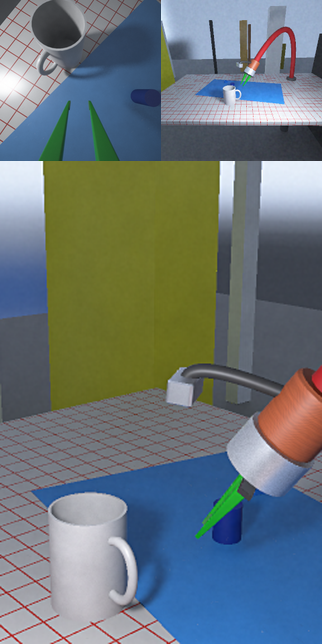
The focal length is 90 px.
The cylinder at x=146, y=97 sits 18.1 cm from the camera.
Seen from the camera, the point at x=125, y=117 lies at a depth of 22.1 cm.
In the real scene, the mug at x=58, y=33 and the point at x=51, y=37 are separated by 1.8 cm, point to point.
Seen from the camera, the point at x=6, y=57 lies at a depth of 22.3 cm.
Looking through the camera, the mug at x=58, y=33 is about 20.1 cm away.
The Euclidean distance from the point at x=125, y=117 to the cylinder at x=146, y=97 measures 7.4 cm.
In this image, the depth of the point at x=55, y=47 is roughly 22.7 cm.
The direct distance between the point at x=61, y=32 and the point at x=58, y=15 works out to 4.6 cm.
